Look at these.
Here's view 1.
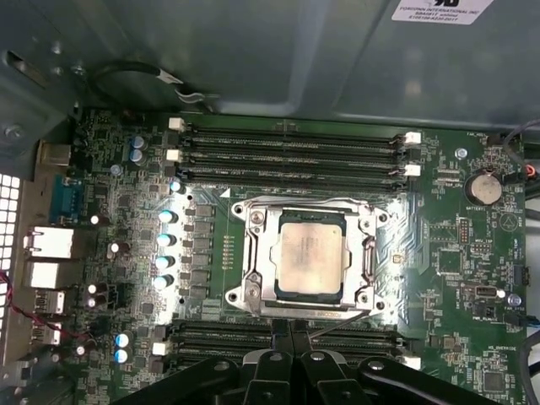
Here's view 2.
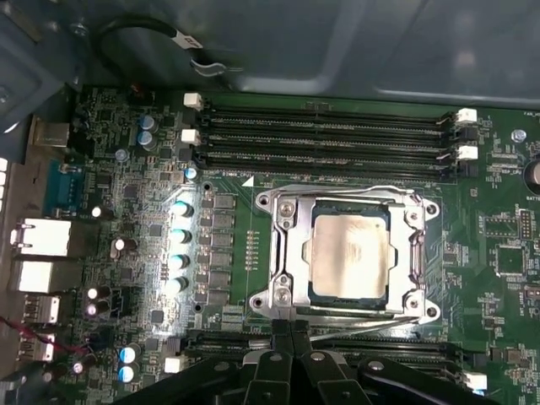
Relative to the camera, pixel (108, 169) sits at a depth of 7.4 inches.
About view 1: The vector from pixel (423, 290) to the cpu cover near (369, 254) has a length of 1.7 inches.
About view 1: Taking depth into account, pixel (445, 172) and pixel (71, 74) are 9.1 inches apart.
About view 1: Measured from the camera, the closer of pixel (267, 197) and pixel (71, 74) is pixel (71, 74).
